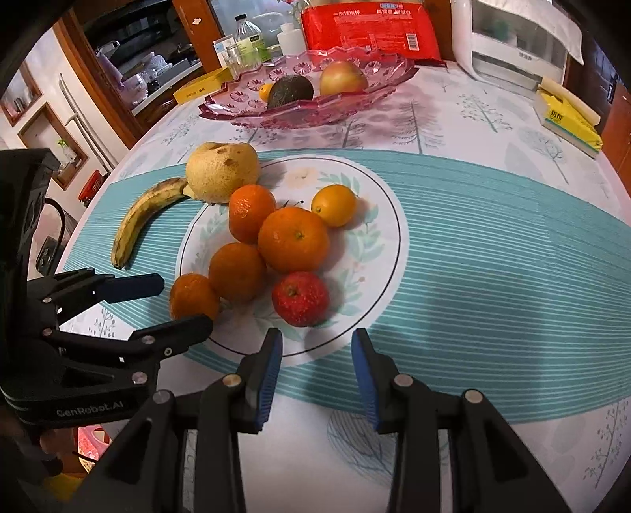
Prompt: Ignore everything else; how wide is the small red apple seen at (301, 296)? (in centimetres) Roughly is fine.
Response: 3

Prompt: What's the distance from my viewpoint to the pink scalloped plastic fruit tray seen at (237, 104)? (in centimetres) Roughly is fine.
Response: 27

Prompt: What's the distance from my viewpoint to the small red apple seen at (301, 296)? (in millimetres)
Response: 132

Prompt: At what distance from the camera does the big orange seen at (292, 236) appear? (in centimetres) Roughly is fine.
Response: 14

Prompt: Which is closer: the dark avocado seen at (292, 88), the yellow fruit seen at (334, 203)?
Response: yellow fruit

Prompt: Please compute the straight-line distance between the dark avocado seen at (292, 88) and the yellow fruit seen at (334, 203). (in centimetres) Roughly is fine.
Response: 20

